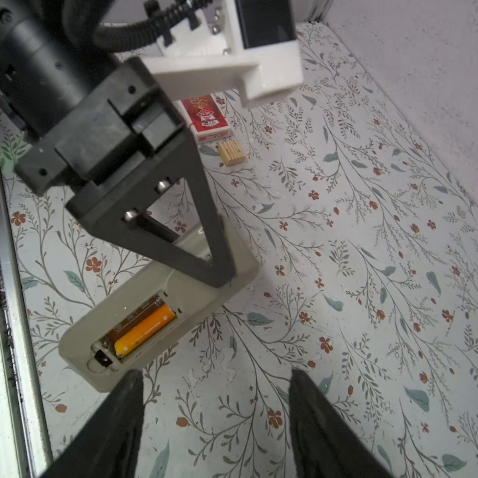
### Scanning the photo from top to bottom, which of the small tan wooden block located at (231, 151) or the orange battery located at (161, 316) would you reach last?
the orange battery

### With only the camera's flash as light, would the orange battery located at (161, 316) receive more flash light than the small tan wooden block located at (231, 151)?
yes

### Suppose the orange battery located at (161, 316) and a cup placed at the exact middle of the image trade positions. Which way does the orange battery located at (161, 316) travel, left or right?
right

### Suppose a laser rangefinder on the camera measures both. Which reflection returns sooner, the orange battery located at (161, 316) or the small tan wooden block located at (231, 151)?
the orange battery

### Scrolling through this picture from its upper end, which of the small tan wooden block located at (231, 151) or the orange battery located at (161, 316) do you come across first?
the small tan wooden block

